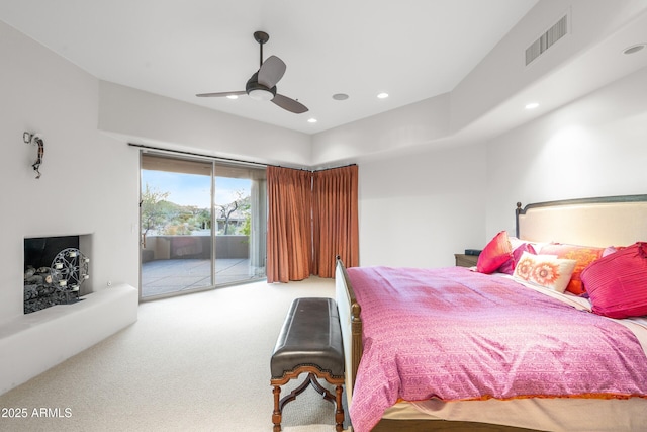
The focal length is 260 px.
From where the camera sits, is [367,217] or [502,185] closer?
[502,185]

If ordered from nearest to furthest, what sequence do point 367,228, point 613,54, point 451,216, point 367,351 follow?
point 367,351 < point 613,54 < point 451,216 < point 367,228

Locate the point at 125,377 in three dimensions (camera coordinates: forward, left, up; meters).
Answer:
(2.09, 1.57, -1.29)

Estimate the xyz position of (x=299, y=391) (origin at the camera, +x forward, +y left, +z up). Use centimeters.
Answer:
(174, 16, -116)

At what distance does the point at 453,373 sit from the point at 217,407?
60.7 inches

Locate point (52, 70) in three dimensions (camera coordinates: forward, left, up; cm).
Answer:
(259, 268, 144)

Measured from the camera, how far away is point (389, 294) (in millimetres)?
1878

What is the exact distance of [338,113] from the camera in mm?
4168

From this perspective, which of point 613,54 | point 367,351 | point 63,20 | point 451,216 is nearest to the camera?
point 367,351

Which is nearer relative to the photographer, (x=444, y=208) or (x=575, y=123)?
(x=575, y=123)

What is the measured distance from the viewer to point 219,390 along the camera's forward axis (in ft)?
6.40

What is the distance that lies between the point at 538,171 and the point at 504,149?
0.60m

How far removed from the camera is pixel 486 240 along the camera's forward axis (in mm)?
3625

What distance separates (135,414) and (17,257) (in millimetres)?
1818

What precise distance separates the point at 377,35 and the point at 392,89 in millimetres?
1063

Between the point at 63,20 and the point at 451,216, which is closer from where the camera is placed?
the point at 63,20

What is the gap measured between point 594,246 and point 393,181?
2.81 meters

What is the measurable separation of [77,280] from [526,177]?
5183mm

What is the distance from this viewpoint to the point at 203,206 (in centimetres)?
450

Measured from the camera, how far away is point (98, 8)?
6.77ft

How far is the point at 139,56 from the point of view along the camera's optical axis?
2.67 m

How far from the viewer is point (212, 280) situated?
450cm

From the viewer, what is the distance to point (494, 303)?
66.3 inches
